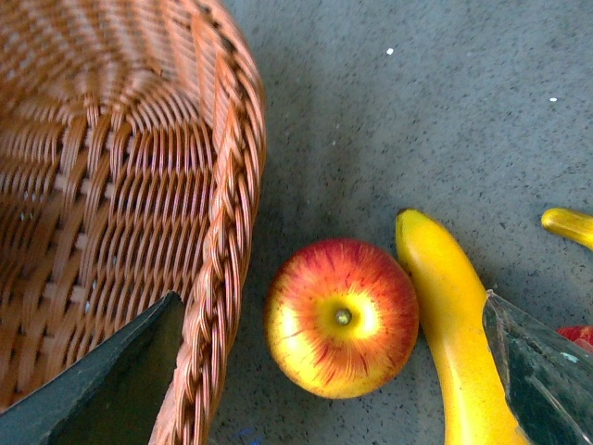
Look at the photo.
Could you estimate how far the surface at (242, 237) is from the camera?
156 mm
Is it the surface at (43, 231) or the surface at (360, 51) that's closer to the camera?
the surface at (43, 231)
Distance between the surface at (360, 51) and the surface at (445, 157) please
98 mm
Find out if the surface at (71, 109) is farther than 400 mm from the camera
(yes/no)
no
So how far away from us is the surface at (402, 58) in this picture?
263 mm
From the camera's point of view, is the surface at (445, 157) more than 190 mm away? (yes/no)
yes
